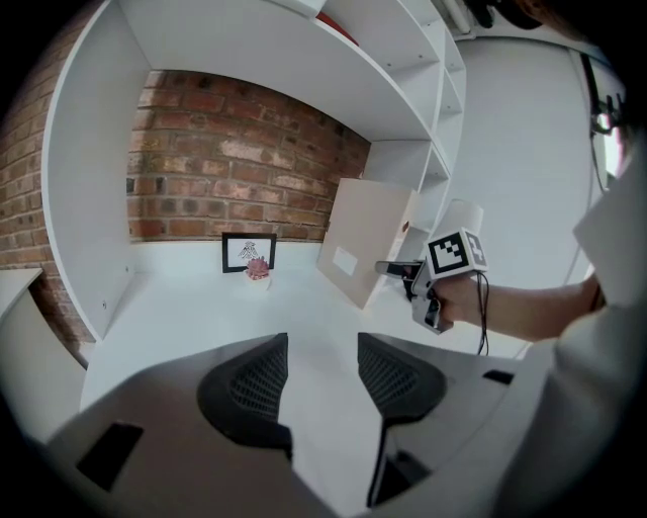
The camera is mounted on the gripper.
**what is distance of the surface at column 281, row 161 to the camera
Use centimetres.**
Roughly 42.7 cm

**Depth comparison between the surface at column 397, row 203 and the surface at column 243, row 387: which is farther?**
The surface at column 397, row 203

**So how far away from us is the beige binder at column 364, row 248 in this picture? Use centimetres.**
Roughly 41.0 cm

